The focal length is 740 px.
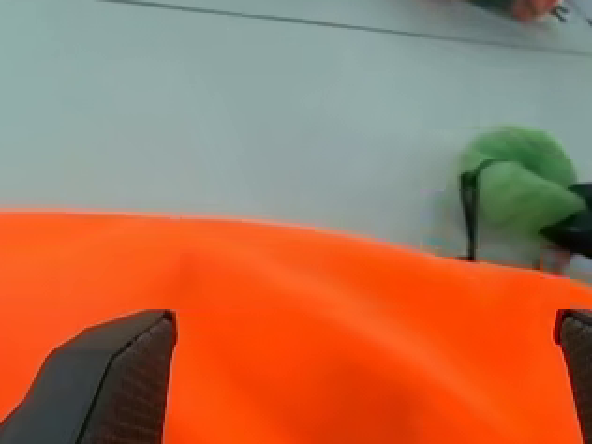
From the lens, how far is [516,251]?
1.007 ft

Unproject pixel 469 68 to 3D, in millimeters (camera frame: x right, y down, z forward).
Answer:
(98, -86, 423)

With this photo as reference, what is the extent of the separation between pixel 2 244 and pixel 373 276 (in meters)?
0.080

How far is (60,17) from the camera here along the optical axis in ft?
0.883

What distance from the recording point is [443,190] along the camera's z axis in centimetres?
31.3

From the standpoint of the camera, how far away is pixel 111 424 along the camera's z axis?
2.95 inches

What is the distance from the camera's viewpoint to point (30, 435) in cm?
6.8

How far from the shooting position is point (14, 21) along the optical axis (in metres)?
0.254

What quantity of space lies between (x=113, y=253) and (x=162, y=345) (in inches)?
2.15

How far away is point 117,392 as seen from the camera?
78 millimetres

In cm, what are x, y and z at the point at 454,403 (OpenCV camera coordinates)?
(3.1, 3.6, 14.3)

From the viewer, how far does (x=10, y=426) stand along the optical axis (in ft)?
0.228

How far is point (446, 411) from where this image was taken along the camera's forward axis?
0.142 meters

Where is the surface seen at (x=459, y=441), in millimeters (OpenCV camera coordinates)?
(32, 42, 140)
